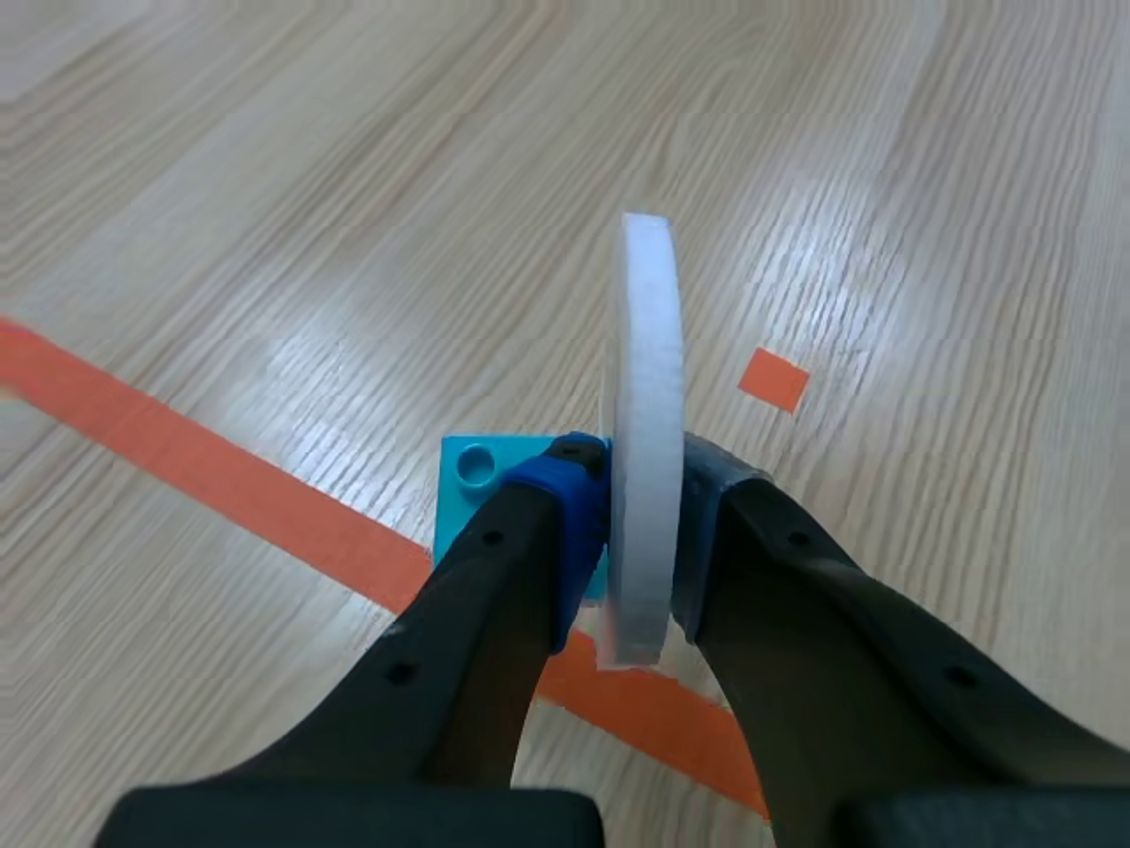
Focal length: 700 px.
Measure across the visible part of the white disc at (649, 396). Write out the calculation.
True size: about 6.8 cm
Opposite edges: (634, 664), (660, 218)
Apparent size = sqrt((660 - 634)^2 + (664 - 218)^2) = 447 px
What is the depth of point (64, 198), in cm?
26.8
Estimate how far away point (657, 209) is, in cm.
27.8
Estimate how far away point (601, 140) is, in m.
0.295
